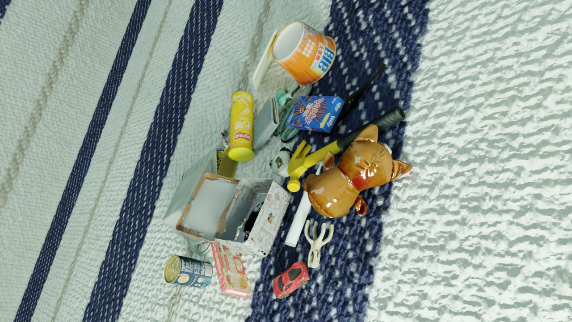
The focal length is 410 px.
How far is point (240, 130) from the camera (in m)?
1.18
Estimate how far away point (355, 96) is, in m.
0.93
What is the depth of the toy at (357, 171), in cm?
81.9
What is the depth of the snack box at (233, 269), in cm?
102.4
